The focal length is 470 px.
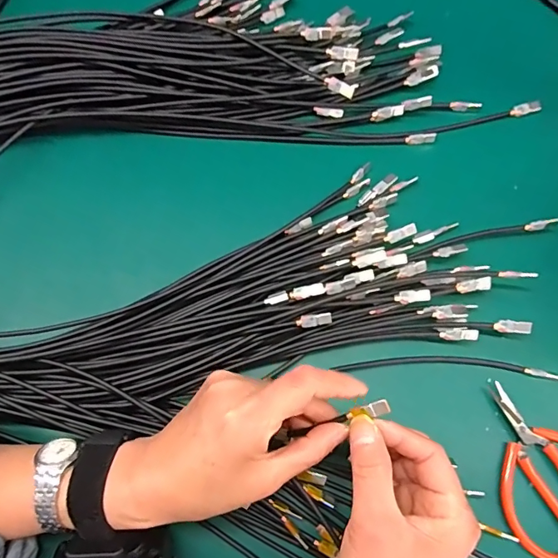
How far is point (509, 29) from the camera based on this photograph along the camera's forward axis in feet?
1.448

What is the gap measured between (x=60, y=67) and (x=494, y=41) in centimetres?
36.5

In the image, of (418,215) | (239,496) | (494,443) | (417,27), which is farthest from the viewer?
(417,27)

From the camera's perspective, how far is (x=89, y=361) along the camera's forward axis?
30.8 centimetres

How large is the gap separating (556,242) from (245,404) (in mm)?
277

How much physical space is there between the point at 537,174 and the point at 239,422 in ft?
1.058

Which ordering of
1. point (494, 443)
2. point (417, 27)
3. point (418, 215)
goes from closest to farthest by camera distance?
point (494, 443), point (418, 215), point (417, 27)

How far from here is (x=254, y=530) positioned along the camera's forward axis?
0.294 meters

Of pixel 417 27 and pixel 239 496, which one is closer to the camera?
pixel 239 496

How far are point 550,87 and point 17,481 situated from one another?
0.491 m

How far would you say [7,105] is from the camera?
15.10 inches

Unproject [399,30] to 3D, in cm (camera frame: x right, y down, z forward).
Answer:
(9.9, -20.4, 42.2)

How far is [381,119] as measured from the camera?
401 mm

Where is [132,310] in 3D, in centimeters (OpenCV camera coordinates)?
(-10.3, 2.3, 32.4)

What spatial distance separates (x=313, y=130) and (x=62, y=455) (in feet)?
1.012

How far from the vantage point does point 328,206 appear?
37.5cm

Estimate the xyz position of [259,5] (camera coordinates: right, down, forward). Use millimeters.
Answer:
(-18, -236, 438)

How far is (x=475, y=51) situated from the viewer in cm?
42.8

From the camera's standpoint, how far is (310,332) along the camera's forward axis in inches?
12.94

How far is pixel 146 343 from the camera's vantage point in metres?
0.317

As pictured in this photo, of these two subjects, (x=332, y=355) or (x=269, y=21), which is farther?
(x=269, y=21)

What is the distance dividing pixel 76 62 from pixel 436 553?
43.1 centimetres

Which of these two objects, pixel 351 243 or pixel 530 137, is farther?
pixel 530 137
